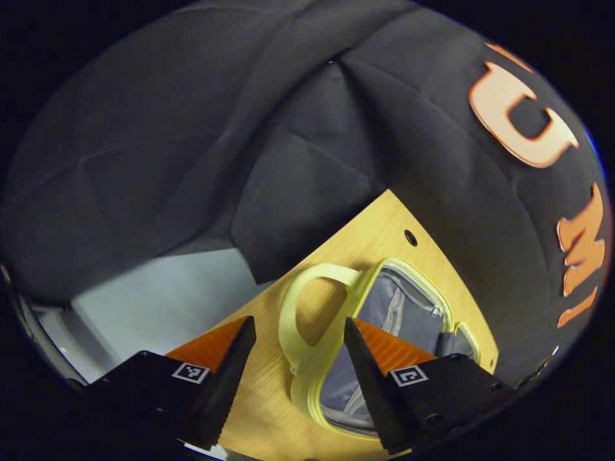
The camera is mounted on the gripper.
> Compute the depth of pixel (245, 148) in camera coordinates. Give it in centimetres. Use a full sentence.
Relative to the camera, pixel (245, 148) sits at a depth of 62.6 cm.
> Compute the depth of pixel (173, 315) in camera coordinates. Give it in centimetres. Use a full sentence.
Relative to the camera, pixel (173, 315) sits at a depth of 72.5 cm.
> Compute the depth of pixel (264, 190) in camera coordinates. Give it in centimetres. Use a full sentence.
Relative to the camera, pixel (264, 190) sits at a depth of 75.9 cm.
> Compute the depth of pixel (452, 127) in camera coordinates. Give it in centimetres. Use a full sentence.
Relative to the camera, pixel (452, 127) sits at a depth of 38.3 cm.
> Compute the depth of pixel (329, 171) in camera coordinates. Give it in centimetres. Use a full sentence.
Relative to the camera, pixel (329, 171) sits at a depth of 67.8 cm.
